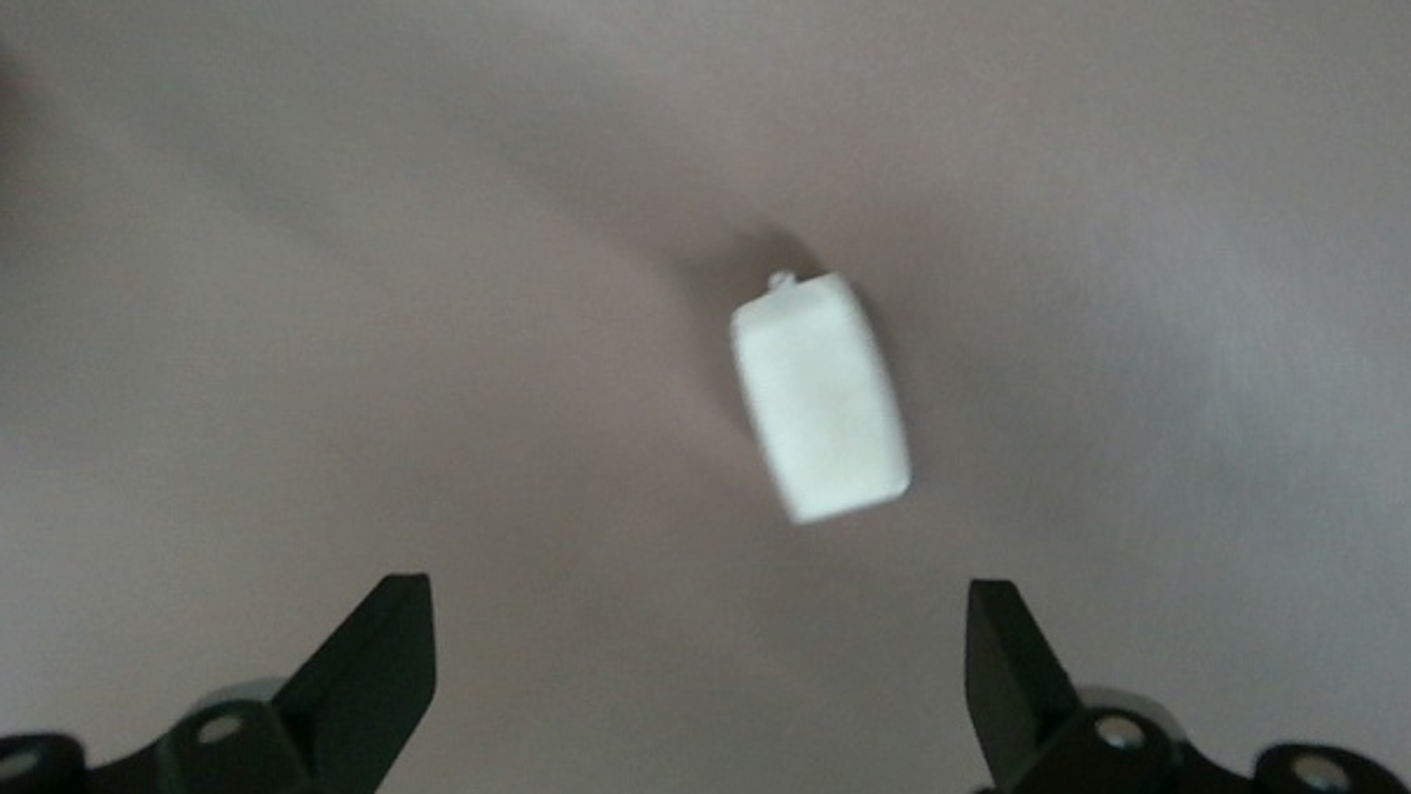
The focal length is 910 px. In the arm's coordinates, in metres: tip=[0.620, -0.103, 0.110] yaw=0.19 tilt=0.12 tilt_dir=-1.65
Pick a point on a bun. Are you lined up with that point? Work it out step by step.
Bun: at (817, 399)
Where the gripper would land: (735, 406)
Gap right in the image ≈ 0.024 m
Gap up in the image ≈ 0.014 m
Image right, in the arm's axes = (cos(yaw), sin(yaw)) = (cos(0.19), sin(0.19)) = (0.982, 0.189)
Image up, in the arm's axes = (-sin(yaw), cos(yaw)) = (-0.189, 0.982)
Move = gap right × image right + gap up × image up = 0.024 × (0.982, 0.189) + 0.014 × (-0.189, 0.982) = (0.021, 0.018) m
Goal = tip + move = (0.620, -0.103) + (0.021, 0.018) = (0.641, -0.085) m
Distance to move = √(0.021² + 0.018²) = 0.028 m
Lined up (within 0.02 m)? 0.028 ≥ 0.02, so no
